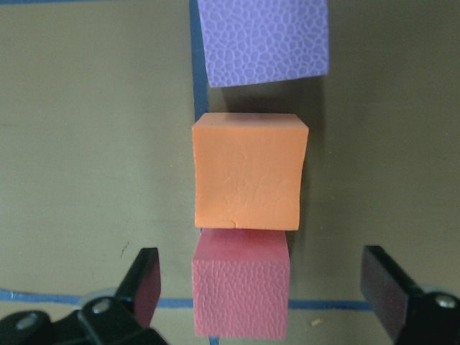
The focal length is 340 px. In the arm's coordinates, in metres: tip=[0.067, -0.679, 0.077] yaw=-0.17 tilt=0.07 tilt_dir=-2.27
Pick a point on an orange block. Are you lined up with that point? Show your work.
Orange block: pixel (249, 154)
Where the gripper would land: (259, 223)
Gap right in the picture: about -0.005 m
Gap up in the picture: about 0.041 m
Picture right, in the arm's axes = (cos(yaw), sin(yaw)) = (cos(-0.17), sin(-0.17)) = (0.986, -0.169)
Picture up, in the arm's axes = (-sin(yaw), cos(yaw)) = (0.169, 0.986)
Move = gap right * picture right + gap up * picture up = -0.005 * (0.986, -0.169) + 0.041 * (0.169, 0.986) = (0.002, 0.041) m
Goal = tip + move = (0.067, -0.679) + (0.002, 0.041) = (0.069, -0.638) m
Distance to move = sqrt(0.002^2 + 0.041^2) = 0.041 m
Lined up (within 0.02 m)? 0.041 >= 0.02, so no
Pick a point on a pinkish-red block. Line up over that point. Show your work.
Pinkish-red block: pixel (240, 266)
Where the gripper would land: (259, 223)
Gap right in the picture: about -0.011 m
Gap up in the picture: about -0.028 m
Picture right, in the arm's axes = (cos(yaw), sin(yaw)) = (cos(-0.17), sin(-0.17)) = (0.986, -0.169)
Picture up, in the arm's axes = (-sin(yaw), cos(yaw)) = (0.169, 0.986)
Move = gap right * picture right + gap up * picture up = -0.011 * (0.986, -0.169) + (-0.028) * (0.169, 0.986) = (-0.016, -0.026) m
Goal = tip + move = (0.067, -0.679) + (-0.016, -0.026) = (0.051, -0.705) m
Distance to move = sqrt((-0.016)^2 + (-0.026)^2) = 0.031 m
Lined up before moving (within 0.02 m)? 0.031 >= 0.02, so no
